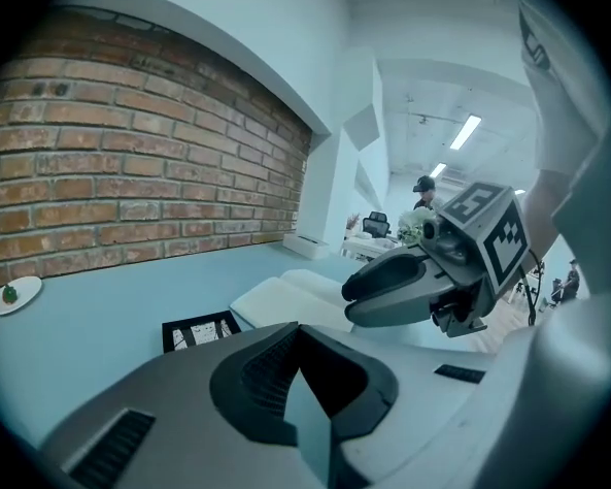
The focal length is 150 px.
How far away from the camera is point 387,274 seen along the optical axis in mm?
184

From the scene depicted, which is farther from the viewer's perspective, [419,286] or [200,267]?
[200,267]

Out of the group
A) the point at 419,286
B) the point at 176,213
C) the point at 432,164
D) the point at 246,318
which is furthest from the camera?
the point at 432,164

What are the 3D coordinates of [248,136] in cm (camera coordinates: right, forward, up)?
(-21.7, 51.2, 42.0)

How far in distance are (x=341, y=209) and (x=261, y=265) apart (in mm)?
729

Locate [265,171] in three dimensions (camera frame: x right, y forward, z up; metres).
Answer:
(-0.177, 0.640, 0.324)

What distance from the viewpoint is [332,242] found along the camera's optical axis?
102.9 centimetres

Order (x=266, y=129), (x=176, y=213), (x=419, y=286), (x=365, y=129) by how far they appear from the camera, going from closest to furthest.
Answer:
(x=419, y=286) < (x=176, y=213) < (x=266, y=129) < (x=365, y=129)

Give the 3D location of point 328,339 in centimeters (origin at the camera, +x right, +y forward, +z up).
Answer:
(1.4, 8.4, -5.7)

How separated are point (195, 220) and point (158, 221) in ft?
0.387

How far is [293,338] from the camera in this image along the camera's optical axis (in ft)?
0.316

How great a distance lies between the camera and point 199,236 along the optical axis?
465 millimetres

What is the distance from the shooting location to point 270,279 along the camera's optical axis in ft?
1.205

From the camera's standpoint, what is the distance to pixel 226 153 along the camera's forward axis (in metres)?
0.460

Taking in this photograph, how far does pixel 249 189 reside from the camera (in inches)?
23.50

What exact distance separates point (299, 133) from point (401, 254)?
0.859 metres

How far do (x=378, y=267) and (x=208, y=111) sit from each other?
621 millimetres

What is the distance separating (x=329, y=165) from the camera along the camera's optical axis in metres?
0.823

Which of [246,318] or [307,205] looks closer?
[246,318]

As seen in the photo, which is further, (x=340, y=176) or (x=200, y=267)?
(x=340, y=176)

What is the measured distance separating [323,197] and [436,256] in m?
0.783

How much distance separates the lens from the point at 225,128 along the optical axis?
1.381ft

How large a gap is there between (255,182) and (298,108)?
1.312ft
